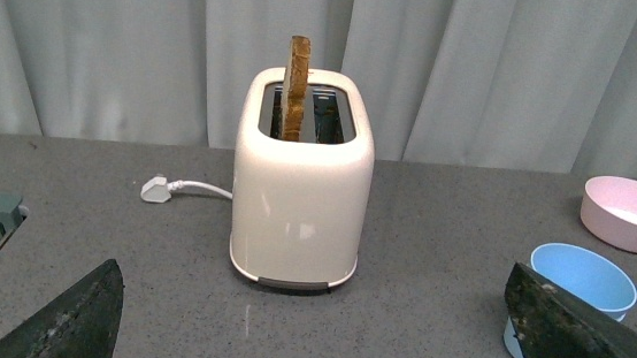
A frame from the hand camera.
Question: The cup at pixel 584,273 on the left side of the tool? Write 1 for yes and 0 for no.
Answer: 0

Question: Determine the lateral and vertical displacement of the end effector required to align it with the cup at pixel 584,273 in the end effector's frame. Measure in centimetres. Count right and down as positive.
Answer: [28.0, 20.5]

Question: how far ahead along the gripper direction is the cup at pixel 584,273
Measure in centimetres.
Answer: 24.4

